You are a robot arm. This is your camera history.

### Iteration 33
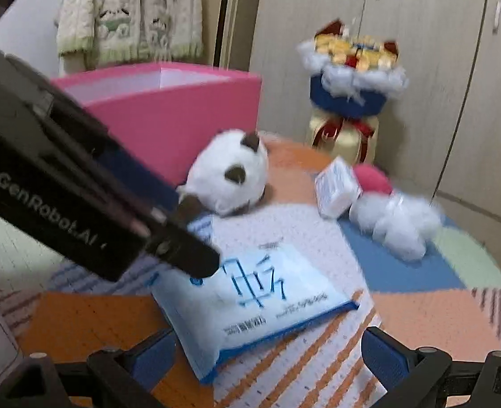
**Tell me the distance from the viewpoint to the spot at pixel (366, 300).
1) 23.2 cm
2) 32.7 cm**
1)

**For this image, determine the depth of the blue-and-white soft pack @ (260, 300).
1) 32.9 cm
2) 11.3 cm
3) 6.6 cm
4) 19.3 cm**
4)

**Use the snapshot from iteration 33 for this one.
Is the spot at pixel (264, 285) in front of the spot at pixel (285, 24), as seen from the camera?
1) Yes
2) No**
1)

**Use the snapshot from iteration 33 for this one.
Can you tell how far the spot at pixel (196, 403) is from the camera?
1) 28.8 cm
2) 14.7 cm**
2)


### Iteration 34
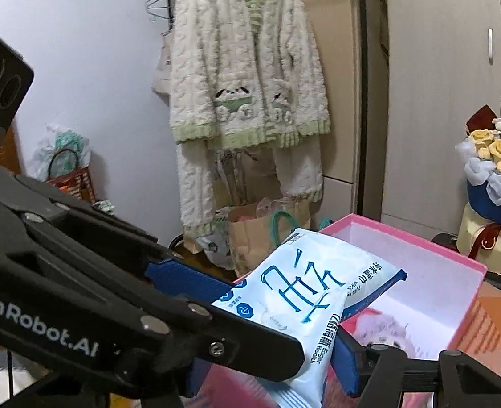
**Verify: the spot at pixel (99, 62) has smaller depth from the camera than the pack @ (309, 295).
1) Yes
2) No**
2)

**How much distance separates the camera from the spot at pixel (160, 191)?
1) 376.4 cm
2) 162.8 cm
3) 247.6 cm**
2)

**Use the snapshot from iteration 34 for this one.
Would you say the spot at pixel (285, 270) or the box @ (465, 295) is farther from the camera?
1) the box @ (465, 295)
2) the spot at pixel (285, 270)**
1)

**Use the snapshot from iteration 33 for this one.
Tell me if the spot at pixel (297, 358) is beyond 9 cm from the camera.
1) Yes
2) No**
1)

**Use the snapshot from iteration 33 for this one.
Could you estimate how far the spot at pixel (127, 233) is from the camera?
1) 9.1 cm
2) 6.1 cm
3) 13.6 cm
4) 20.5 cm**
1)

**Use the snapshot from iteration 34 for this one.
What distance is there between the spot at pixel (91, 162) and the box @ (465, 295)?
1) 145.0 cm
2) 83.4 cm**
1)

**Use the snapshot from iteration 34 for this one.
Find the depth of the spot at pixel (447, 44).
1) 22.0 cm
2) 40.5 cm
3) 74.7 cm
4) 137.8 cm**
3)

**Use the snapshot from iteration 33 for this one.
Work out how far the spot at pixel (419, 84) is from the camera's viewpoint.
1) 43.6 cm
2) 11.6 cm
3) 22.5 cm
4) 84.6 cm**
4)

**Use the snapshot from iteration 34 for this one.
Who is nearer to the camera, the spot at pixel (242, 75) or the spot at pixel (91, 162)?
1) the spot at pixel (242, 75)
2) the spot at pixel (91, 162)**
1)

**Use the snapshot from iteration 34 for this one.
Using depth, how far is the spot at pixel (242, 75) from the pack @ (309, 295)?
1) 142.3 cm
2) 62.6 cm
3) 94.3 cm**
3)

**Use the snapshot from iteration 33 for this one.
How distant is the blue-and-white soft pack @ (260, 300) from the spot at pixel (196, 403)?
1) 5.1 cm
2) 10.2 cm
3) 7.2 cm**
3)

